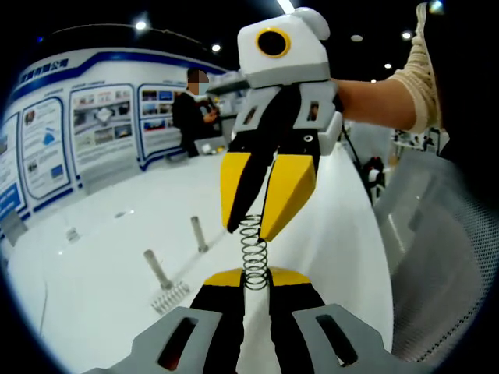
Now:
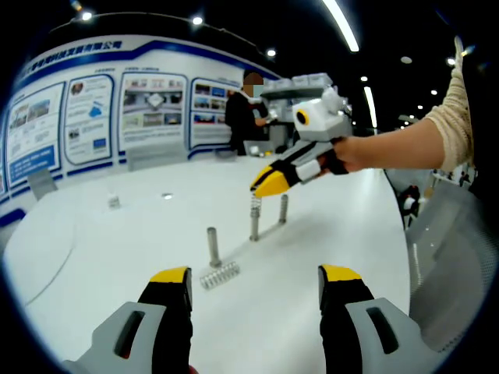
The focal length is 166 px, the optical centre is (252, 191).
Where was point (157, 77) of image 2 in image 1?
[104, 90]
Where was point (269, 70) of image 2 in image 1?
[215, 65]
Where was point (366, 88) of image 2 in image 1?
hidden
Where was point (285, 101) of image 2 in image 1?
[234, 93]
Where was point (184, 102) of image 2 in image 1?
[132, 111]
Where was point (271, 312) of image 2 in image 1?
hidden
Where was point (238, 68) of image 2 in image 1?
[182, 68]
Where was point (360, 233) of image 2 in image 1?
[322, 219]
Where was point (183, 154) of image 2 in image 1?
[137, 166]
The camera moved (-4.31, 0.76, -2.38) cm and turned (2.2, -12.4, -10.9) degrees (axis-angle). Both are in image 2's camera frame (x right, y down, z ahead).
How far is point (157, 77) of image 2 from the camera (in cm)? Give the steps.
Match in image 1: (104, 90)
Lens distortion: too large to triangulate
Depth ≈ 150.7 cm
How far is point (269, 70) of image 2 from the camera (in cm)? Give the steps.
Match in image 1: (215, 65)
Lens distortion: too large to triangulate
Depth ≈ 283.2 cm
